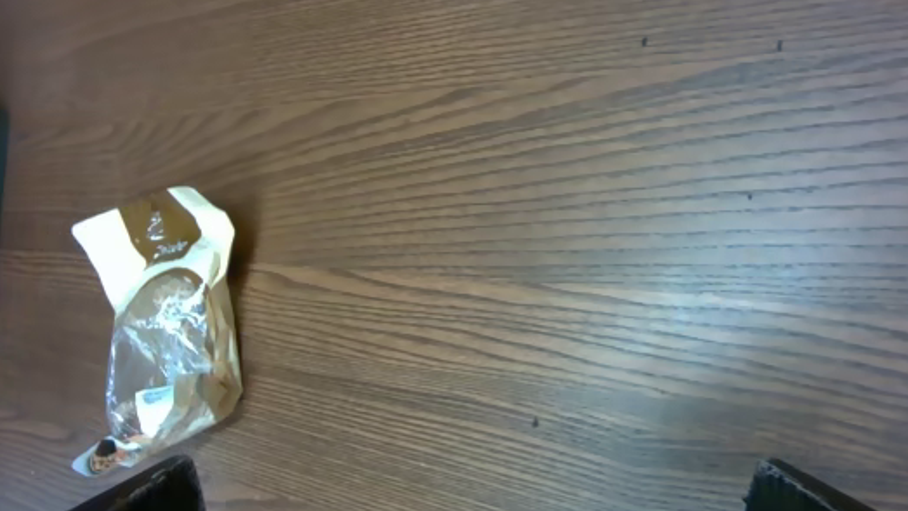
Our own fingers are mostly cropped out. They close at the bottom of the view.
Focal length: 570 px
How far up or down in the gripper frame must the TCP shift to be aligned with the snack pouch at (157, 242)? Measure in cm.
7.9 cm down
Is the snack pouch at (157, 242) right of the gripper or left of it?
Left
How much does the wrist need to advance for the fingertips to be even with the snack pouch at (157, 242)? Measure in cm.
32.6 cm
